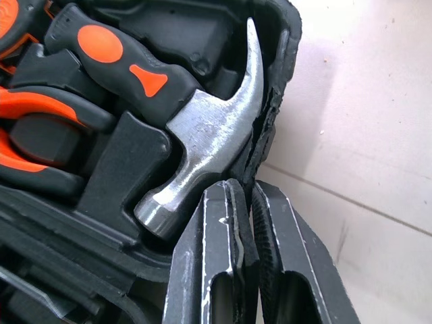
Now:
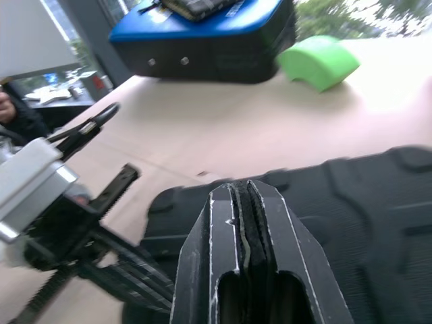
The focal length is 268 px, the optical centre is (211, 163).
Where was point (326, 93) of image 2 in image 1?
out of view
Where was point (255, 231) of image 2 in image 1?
on the gripper
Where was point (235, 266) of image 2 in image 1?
on the gripper
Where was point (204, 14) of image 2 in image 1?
out of view
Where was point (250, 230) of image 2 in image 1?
on the gripper
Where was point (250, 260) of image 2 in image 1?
on the gripper
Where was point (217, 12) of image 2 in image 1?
out of view
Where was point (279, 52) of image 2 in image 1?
out of view
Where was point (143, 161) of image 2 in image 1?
out of view
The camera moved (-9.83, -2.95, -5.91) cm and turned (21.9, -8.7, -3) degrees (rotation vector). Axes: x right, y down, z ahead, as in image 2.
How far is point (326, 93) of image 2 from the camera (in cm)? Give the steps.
In image 1: out of view, so can't triangulate
Estimated depth ≈ 35.7 cm
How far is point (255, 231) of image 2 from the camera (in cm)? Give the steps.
In image 1: it moves with the camera, so can't triangulate
Estimated depth ≈ 7.0 cm
